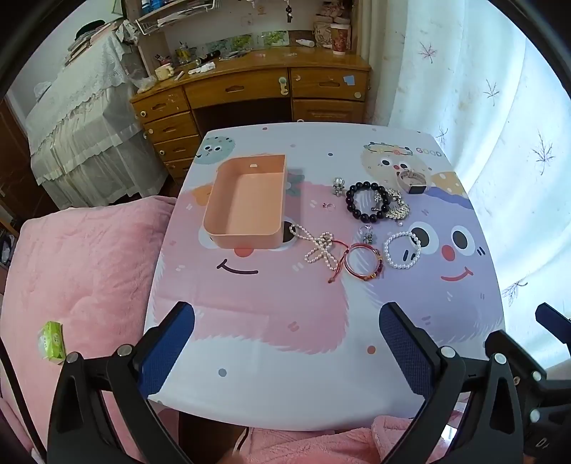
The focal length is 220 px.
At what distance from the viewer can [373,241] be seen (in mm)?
348

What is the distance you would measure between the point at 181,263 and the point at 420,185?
0.479m

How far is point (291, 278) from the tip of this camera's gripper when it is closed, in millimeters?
201

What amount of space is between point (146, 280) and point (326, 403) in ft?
1.782

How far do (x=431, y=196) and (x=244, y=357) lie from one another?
1.522 feet

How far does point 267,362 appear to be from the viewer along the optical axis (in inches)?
10.79

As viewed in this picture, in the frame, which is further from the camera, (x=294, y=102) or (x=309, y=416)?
(x=294, y=102)

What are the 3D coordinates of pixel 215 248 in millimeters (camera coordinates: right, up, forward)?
(-119, -10, 368)

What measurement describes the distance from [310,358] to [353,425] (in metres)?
0.127

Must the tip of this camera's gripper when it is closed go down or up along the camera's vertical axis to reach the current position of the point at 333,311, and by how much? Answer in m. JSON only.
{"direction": "down", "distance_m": 0.065}

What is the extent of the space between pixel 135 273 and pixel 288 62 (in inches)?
37.52

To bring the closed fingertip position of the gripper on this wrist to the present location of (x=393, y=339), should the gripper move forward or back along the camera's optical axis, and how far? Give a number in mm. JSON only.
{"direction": "back", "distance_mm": 44}

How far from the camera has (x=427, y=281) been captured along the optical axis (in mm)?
305

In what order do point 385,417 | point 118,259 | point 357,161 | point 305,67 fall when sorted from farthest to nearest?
point 305,67
point 118,259
point 357,161
point 385,417

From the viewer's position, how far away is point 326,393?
0.246 meters

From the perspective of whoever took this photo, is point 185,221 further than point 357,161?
No

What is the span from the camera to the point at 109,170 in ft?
3.497

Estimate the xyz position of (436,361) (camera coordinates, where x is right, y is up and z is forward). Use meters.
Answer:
(0.054, -0.042, 0.056)

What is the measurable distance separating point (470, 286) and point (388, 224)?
0.203 metres

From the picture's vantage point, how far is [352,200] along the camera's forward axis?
37.9cm

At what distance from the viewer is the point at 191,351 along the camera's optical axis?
286mm

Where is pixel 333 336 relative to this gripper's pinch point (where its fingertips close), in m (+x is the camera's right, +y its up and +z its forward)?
(0.069, -0.097, 0.154)

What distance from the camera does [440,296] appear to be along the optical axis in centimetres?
28.9

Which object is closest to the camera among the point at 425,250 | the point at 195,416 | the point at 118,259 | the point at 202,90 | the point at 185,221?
the point at 195,416

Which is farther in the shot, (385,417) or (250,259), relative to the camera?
(250,259)

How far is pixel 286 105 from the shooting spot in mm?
892

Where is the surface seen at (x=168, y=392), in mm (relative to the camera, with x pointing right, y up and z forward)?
(-185, -238, 252)
